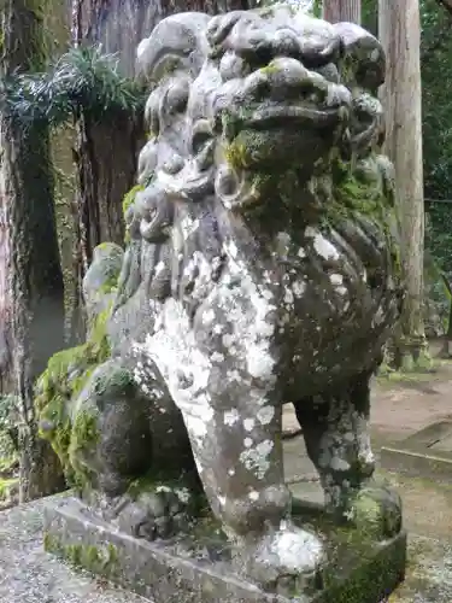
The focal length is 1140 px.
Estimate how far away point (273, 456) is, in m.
1.639
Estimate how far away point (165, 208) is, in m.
1.647
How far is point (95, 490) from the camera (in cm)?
190.4
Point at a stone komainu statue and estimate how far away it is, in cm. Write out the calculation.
Position in the image: (240, 291)
Opposite edges: (240, 566), (283, 6)
Span in the image = sqrt((283 - 240)^2 + (566 - 6)^2) = 562 px
Physical span: about 80.0 cm
Depth = focal length * physical span / span in the image = 1140 * 80.0 / 562 = 162.3 cm
